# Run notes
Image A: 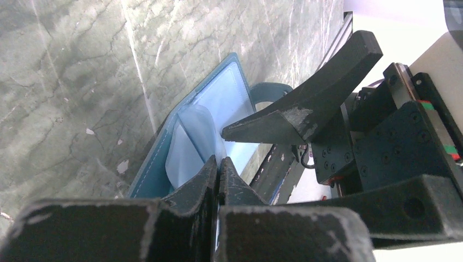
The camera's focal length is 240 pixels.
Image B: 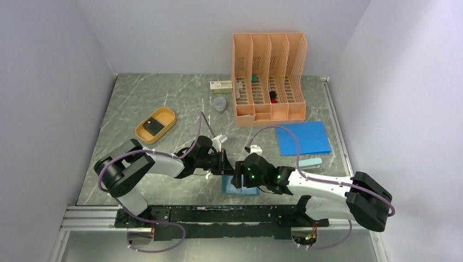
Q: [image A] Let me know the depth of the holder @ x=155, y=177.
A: The holder @ x=155, y=177 sits 6.1 in from the camera.
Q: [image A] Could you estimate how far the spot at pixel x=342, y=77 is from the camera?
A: The camera is separated from the spot at pixel x=342, y=77 by 5.4 in.
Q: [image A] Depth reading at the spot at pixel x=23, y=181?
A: Measured from the camera, the spot at pixel x=23, y=181 is 4.0 in away.
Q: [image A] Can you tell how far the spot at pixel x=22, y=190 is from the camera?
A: The depth of the spot at pixel x=22, y=190 is 4.0 in.
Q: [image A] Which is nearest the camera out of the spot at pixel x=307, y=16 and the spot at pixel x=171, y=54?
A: Of the spot at pixel x=307, y=16 and the spot at pixel x=171, y=54, nearest the camera position is the spot at pixel x=171, y=54.
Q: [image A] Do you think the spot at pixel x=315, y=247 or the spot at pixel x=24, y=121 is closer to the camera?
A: Comparing how far the spot at pixel x=315, y=247 and the spot at pixel x=24, y=121 are from the camera, the nearer is the spot at pixel x=315, y=247.
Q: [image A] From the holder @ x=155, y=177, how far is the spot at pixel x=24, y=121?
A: The straight-line distance between the holder @ x=155, y=177 and the spot at pixel x=24, y=121 is 3.0 in.
